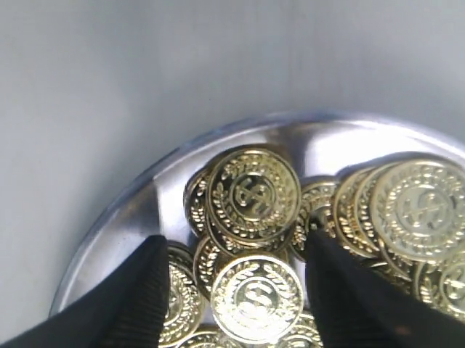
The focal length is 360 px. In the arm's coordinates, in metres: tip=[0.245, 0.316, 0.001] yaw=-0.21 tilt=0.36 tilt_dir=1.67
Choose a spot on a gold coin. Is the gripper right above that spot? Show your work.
Gold coin: at (417, 206)
Spot straight below the gripper: (237, 254)
Gap right in the image ≈ 0.060 m
Gap up in the image ≈ 0.019 m
Image right, in the arm's axes = (cos(yaw), sin(yaw)) = (cos(-0.21), sin(-0.21)) = (0.978, -0.208)
Image up, in the arm's axes = (-sin(yaw), cos(yaw)) = (0.208, 0.978)
Move = gap right · image right + gap up · image up = 0.060 · (0.978, -0.208) + 0.019 · (0.208, 0.978) = (0.063, 0.006) m
Goal = tip + move = (0.245, 0.316) + (0.063, 0.006) = (0.308, 0.322) m
Length of the move = √(0.063² + 0.006²) = 0.063 m
Lined up (within 0.02 m)? 0.063 ≥ 0.02, so no
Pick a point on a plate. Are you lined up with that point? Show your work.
Plate: at (327, 143)
Spot straight below the gripper: (237, 254)
Gap right in the image ≈ 0.030 m
Gap up in the image ≈ 0.040 m
Image right, in the arm's axes = (cos(yaw), sin(yaw)) = (cos(-0.21), sin(-0.21)) = (0.978, -0.208)
Image up, in the arm's axes = (-sin(yaw), cos(yaw)) = (0.208, 0.978)
Move = gap right · image right + gap up · image up = 0.030 · (0.978, -0.208) + 0.040 · (0.208, 0.978) = (0.038, 0.033) m
Goal = tip + move = (0.245, 0.316) + (0.038, 0.033) = (0.283, 0.349) m
Length of the move = √(0.038² + 0.033²) = 0.050 m
Lined up (within 0.02 m)? 0.050 ≥ 0.02, so no
